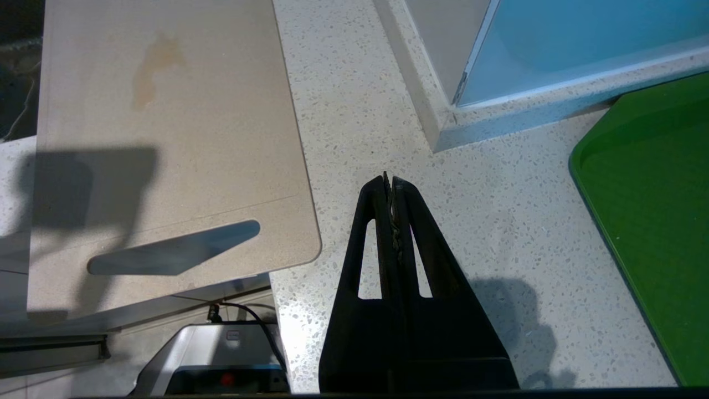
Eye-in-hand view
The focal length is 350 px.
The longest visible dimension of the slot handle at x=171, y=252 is 14 cm.
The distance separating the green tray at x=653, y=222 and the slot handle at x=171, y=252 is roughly 43 cm.
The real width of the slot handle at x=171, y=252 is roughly 3 cm.
